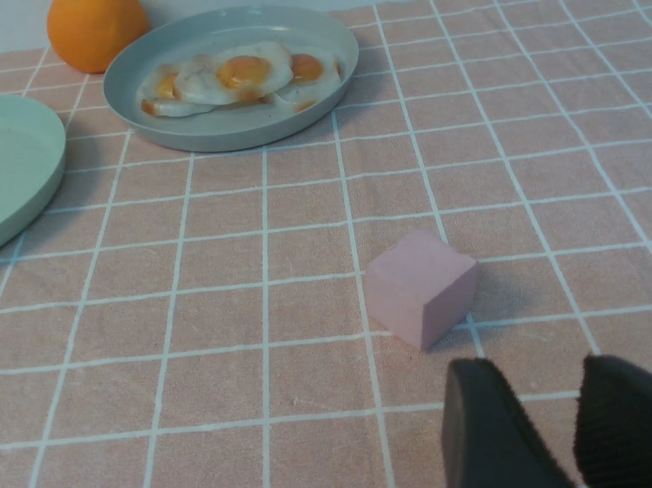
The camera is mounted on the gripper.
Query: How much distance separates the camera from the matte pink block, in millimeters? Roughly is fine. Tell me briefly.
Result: The distance from the camera to the matte pink block is 263 mm.
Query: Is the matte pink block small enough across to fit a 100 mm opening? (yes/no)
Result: yes
